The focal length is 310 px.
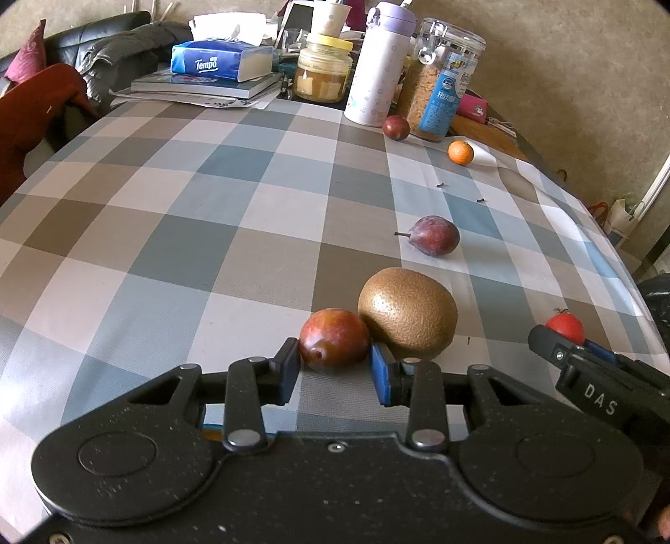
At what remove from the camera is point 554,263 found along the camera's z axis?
309 millimetres

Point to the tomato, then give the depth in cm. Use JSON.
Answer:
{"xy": [566, 327], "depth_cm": 16.5}

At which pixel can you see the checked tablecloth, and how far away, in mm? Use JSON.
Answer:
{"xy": [167, 234], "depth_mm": 210}

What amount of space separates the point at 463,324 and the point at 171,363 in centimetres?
19.6

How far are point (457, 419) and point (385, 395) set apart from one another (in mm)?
94

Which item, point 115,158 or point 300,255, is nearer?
point 300,255

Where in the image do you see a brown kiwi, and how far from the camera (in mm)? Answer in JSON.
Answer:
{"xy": [408, 313], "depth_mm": 155}

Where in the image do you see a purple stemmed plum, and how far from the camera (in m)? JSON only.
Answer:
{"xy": [434, 234], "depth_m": 0.236}

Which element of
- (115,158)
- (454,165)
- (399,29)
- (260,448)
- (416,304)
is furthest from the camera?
(454,165)

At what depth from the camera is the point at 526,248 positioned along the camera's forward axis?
310 mm

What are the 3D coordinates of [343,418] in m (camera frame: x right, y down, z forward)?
(0.003, 0.077, 0.154)

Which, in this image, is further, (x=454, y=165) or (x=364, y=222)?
(x=454, y=165)

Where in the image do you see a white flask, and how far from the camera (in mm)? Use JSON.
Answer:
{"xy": [379, 67], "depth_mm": 364}

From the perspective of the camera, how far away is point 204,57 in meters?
0.397

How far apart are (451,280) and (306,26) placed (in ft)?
2.576

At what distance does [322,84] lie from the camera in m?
0.435

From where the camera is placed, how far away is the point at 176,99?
379 millimetres

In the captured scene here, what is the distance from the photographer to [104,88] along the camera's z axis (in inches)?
17.58

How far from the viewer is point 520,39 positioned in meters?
1.051

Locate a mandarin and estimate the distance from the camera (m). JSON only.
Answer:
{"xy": [460, 152], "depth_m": 0.401}

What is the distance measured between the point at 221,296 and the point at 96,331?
8.7cm

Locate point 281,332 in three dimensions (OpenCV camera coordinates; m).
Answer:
(-0.033, 0.035, 0.180)

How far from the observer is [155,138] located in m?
0.300
